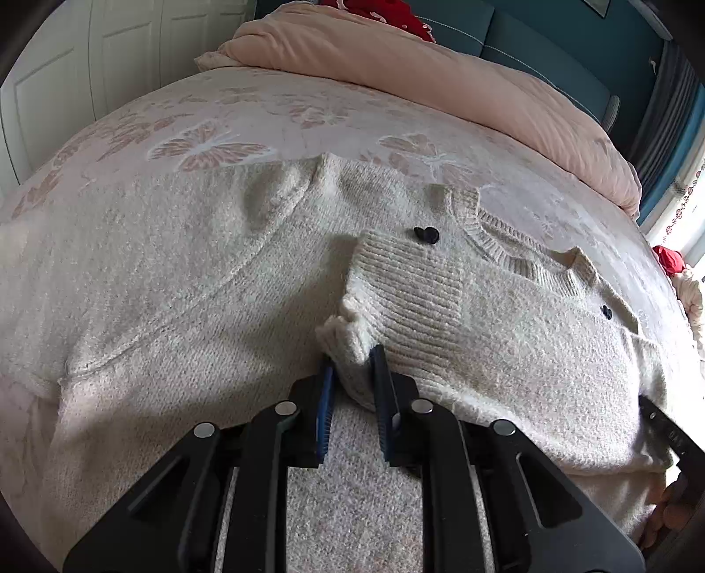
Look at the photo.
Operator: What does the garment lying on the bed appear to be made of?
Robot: It appears to be made of a soft, fuzzy knitted yarn.
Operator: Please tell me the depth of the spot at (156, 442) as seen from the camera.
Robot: The camera is 73 mm from the spot at (156, 442).
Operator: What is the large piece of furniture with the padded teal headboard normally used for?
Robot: Sleeping or resting
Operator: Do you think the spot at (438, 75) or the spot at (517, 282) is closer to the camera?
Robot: The nearer one is the spot at (517, 282).
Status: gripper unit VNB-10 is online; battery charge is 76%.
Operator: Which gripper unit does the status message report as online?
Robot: The status message reports that gripper unit VNB-10 is online.
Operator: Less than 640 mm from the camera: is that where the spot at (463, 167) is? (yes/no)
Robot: yes
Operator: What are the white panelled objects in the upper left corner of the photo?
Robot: White panelled doors
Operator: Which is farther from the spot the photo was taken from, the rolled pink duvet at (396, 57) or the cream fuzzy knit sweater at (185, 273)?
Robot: The more distant is the rolled pink duvet.
